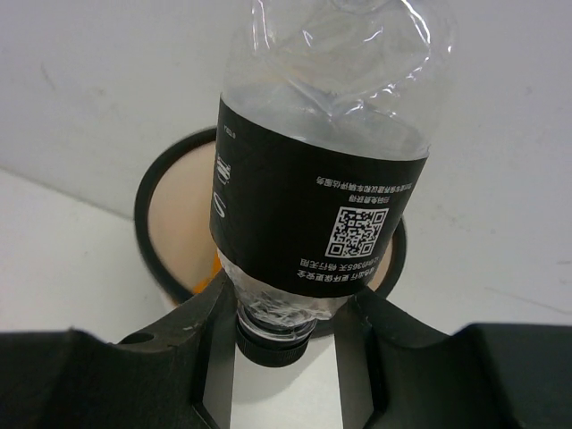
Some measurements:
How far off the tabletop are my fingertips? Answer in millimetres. 308
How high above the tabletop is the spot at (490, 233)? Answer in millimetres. 205
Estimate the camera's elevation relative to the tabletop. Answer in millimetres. 433
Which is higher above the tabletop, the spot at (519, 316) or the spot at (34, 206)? spot at (519, 316)
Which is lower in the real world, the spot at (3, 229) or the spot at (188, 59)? spot at (3, 229)
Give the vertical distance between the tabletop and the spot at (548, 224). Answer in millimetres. 238
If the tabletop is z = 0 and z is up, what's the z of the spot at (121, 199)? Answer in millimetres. 45
